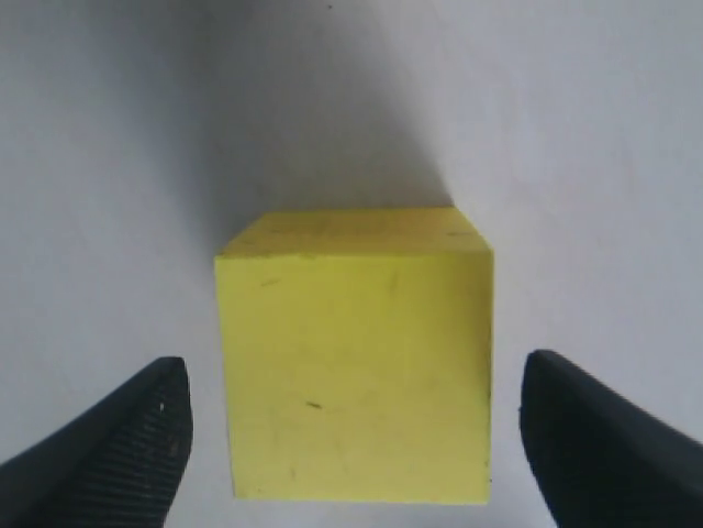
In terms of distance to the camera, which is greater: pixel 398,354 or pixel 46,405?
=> pixel 46,405
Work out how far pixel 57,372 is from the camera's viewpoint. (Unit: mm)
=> 196
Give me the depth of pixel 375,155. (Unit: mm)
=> 172
